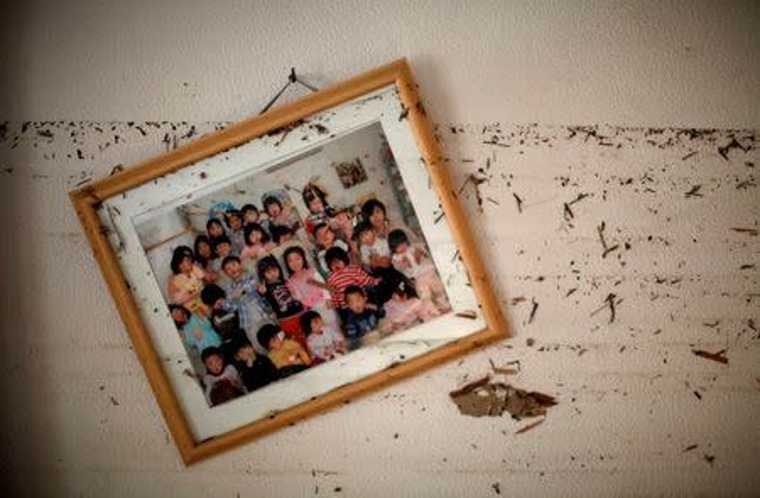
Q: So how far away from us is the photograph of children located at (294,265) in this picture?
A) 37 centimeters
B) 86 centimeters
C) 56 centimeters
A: C
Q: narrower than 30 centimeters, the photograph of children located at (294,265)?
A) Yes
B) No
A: A
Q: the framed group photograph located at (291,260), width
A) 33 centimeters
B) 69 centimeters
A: A
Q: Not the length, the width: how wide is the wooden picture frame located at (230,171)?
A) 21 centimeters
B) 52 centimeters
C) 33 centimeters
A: C
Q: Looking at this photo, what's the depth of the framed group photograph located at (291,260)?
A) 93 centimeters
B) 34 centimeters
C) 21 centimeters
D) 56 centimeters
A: D
